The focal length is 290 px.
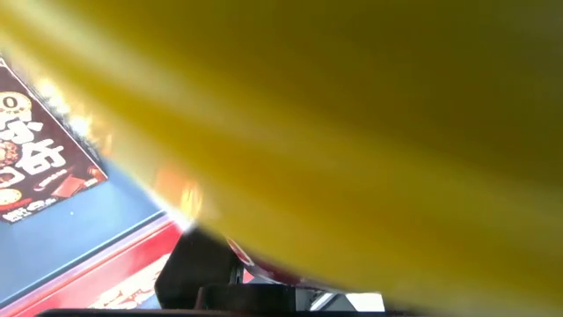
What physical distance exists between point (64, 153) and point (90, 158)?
0.02m

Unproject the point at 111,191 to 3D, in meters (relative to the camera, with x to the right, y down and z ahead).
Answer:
(-0.172, 0.029, 0.289)

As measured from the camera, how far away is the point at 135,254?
27.3 centimetres

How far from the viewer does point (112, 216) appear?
0.28 m

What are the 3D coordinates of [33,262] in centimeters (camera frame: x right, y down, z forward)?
(-21.5, 8.7, 24.7)

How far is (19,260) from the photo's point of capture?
0.25 metres

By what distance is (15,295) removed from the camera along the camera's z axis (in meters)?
0.23

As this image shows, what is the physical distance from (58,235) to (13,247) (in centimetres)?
3.5

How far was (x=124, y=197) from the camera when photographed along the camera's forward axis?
286 millimetres

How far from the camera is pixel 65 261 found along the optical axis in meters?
0.25

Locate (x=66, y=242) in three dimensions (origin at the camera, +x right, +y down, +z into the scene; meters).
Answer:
(-0.195, 0.073, 0.259)

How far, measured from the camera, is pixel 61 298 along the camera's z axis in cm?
24.8

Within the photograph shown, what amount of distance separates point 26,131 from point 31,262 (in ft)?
0.39

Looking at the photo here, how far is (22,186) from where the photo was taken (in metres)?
0.24

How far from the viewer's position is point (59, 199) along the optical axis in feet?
0.90
